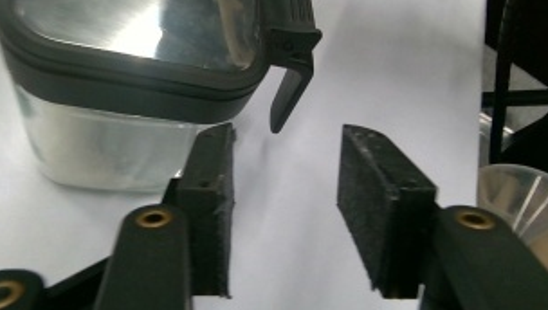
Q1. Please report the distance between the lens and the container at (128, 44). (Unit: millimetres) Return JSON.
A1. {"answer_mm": 100}

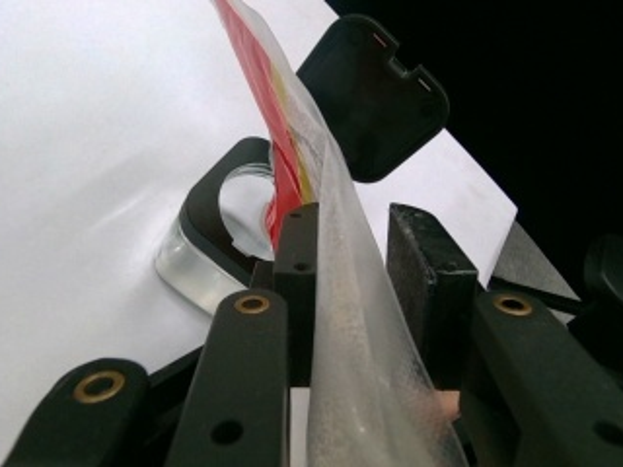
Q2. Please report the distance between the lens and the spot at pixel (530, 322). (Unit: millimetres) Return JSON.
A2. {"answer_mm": 70}

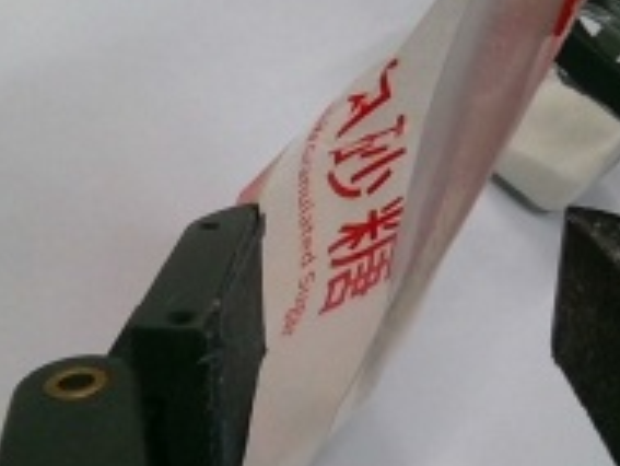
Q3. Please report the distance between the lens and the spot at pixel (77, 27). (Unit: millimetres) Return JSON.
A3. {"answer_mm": 294}

